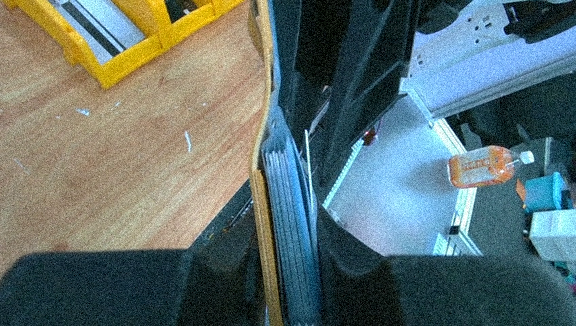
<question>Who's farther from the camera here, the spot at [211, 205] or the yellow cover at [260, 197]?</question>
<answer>Between the spot at [211, 205] and the yellow cover at [260, 197], the one lying at greater depth is the spot at [211, 205].</answer>
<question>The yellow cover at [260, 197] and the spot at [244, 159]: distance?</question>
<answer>The segment joining the yellow cover at [260, 197] and the spot at [244, 159] has a length of 41.9 cm.</answer>
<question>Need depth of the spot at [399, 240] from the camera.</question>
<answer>The distance between the lens and the spot at [399, 240] is 68.7 cm.</answer>
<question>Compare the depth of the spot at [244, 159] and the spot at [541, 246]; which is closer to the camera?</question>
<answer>Comparing the spot at [244, 159] and the spot at [541, 246], the smaller distance from the camera belongs to the spot at [244, 159].</answer>
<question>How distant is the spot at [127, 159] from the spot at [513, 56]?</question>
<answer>The estimated distance from the spot at [127, 159] to the spot at [513, 56] is 86.0 cm.</answer>
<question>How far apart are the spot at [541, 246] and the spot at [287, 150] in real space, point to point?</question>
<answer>Between the spot at [541, 246] and the spot at [287, 150], the distance is 417.4 cm.</answer>
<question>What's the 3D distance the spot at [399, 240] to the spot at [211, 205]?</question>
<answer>The spot at [399, 240] and the spot at [211, 205] sit about 45.9 cm from each other.</answer>
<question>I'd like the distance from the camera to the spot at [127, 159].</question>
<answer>The distance from the camera to the spot at [127, 159] is 39.9 cm.</answer>
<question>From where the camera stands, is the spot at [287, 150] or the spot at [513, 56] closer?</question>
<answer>Between the spot at [287, 150] and the spot at [513, 56], the one that comes first in depth is the spot at [287, 150].</answer>
